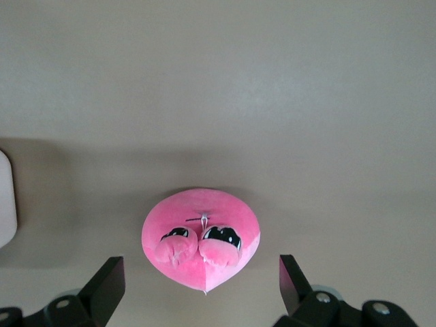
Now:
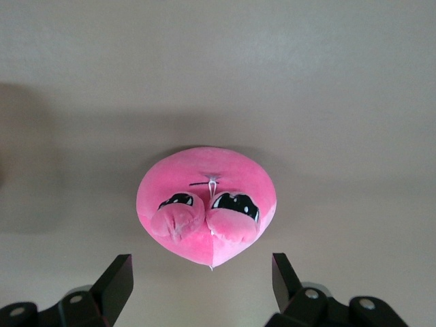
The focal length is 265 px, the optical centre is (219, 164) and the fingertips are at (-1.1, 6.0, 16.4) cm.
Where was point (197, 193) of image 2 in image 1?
[191, 227]
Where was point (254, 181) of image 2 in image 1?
[239, 216]
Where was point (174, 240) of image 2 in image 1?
[173, 265]
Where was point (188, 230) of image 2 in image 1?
[184, 257]
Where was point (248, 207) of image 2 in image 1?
[232, 237]
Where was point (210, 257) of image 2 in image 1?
[203, 281]
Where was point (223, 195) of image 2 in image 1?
[212, 228]
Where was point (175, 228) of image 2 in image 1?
[174, 255]
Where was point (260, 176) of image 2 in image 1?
[245, 212]
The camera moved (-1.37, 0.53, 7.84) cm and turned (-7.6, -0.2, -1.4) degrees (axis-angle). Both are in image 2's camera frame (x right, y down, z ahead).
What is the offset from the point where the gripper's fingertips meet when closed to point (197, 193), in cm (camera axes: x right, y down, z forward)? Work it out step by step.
Same point in image 1: (191, 227)
Lens distortion: small
With the camera's turn undone = (191, 227) rotated by (7.6, 0.2, 1.4) degrees = (191, 190)
Disparity in x = 191 - 197 = -6 px, too small to triangulate
Depth by eye ≈ 28.8 cm
Right of the camera = (x - centre x) · depth / focal length = (197 - 219) · 28.8 / 265 = -2.4 cm
Down from the camera = (y - centre y) · depth / focal length = (193 - 164) · 28.8 / 265 = 3.2 cm
From the fingertips = (right, down, depth) - fingertips = (-2.4, 3.2, 28.8) - (-1.1, 6.0, 16.4) = (-1.3, -2.8, 12.4) cm
Between the fingers? no
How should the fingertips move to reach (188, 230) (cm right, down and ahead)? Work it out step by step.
Same point in image 1: (184, 257)
Lens distortion: small
With the camera's turn undone = (184, 257) rotated by (7.6, 0.2, 1.4) degrees = (184, 218)
Disparity in y = 218 - 230 = -12 px
Pixels from centre = 218 - 164 = 54 px
Depth = (focal length · move down - pixels from centre · move ahead) / disparity = (265 · 0.53 - 54 · 7.84) / (-12) = (140.45 - 423.36) / (-12) = -282.91 / (-12) = 23.6 cm
Right of the camera = (x - centre x) · depth / focal length = (188 - 219) · 23.6 / 265 = -2.8 cm
Down from the camera = (y - centre y) · depth / focal length = (230 - 164) · 23.6 / 265 = 5.9 cm
From the fingertips = (right, down, depth) - fingertips = (-2.8, 5.9, 23.6) - (-1.1, 6.0, 16.4) = (-1.7, -0.1, 7.2) cm
Between the fingers? no
